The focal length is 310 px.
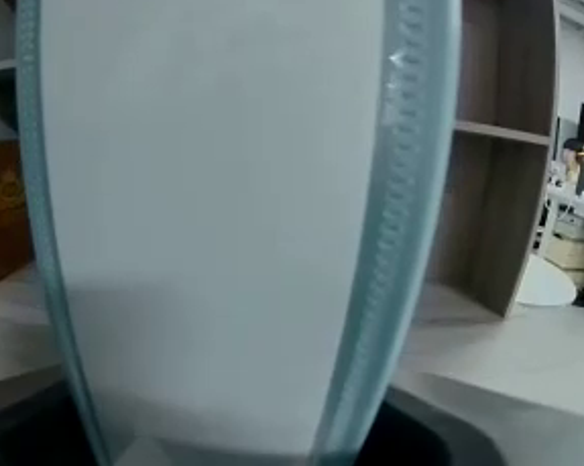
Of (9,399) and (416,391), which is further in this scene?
(416,391)

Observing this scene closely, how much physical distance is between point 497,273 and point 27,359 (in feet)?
2.219

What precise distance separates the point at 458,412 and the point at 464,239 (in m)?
0.577

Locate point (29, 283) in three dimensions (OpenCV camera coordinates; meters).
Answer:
(-0.406, 0.088, 0.368)

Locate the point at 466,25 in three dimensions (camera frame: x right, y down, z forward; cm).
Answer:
(30.9, -33.6, 43.6)

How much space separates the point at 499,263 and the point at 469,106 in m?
0.262

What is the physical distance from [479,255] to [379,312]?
1.944 feet

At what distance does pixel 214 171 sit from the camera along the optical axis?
0.036 metres

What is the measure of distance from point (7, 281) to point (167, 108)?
54.7 cm

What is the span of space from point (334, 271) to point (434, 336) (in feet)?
1.442

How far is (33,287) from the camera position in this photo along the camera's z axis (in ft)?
1.192

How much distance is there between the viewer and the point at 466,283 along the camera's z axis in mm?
561

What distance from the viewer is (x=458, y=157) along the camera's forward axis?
0.509 meters

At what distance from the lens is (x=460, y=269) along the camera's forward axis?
0.577 metres

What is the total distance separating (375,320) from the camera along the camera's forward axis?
0.145ft

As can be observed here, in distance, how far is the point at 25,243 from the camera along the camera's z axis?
0.407 meters

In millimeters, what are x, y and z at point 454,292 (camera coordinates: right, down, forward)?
(299, 108, 548)

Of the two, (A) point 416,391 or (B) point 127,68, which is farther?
(A) point 416,391

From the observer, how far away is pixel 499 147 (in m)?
0.484

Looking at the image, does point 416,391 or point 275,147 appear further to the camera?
point 416,391

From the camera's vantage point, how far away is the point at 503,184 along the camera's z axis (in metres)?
0.479
